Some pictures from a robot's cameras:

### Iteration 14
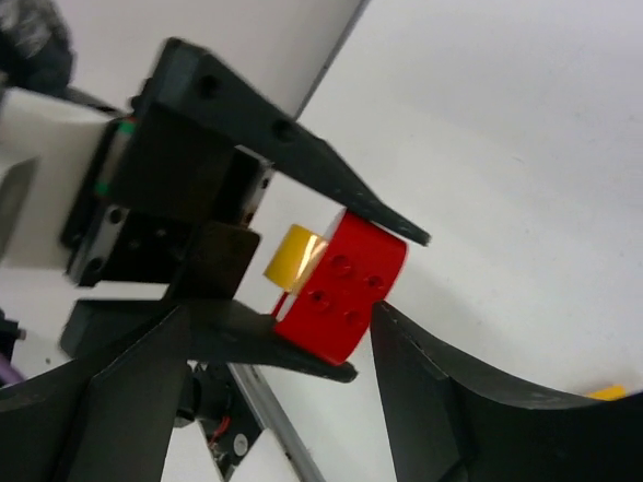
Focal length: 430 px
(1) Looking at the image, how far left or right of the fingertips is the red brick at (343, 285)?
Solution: Right by 2.5 centimeters.

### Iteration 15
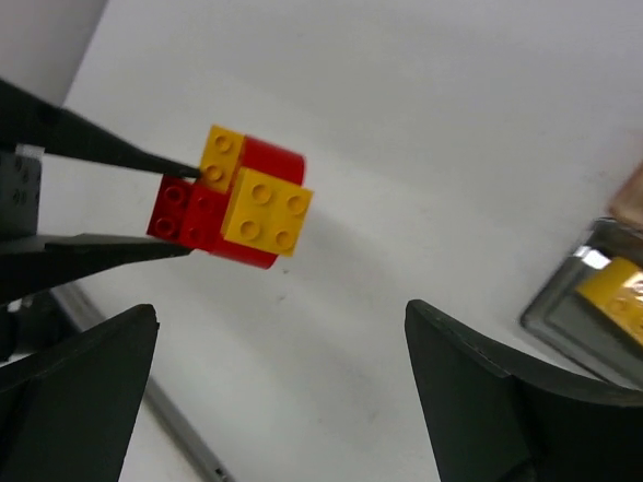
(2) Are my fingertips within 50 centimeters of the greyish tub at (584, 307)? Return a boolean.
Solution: True
